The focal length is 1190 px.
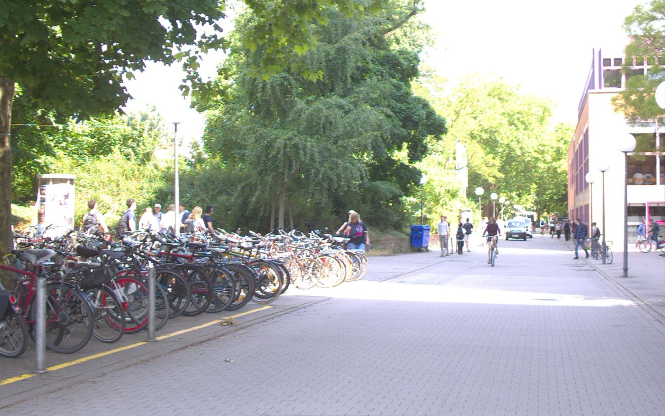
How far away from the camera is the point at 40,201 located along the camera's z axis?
40.9 metres

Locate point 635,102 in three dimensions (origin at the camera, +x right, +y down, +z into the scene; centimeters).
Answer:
(1444, -474, 5611)

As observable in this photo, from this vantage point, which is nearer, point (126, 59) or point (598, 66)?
point (126, 59)

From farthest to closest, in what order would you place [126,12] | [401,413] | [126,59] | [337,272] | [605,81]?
[605,81]
[337,272]
[126,59]
[126,12]
[401,413]

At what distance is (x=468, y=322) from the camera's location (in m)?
17.1

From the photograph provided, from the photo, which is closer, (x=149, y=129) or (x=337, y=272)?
(x=337, y=272)

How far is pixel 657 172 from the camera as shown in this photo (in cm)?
7159

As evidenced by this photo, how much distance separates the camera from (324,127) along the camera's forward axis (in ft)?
140

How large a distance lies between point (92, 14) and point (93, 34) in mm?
315

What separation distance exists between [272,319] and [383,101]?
118ft

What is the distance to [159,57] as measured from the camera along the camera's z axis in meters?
11.0

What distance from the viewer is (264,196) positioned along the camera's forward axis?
44044 millimetres

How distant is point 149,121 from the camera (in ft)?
184

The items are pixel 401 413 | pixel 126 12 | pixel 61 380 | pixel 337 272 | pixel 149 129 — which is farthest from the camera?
pixel 149 129

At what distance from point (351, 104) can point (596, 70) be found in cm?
3010

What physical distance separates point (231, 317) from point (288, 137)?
1007 inches

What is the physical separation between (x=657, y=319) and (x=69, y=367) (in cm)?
1036

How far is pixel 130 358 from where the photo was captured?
1169 cm

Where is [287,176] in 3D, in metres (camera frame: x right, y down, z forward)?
(-1.59, -0.99, 43.69)

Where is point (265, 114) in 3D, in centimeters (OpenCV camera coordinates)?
(-242, -331, 4454)

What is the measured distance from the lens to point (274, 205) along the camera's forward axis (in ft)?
153

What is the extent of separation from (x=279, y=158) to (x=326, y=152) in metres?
2.16

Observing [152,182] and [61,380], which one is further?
[152,182]
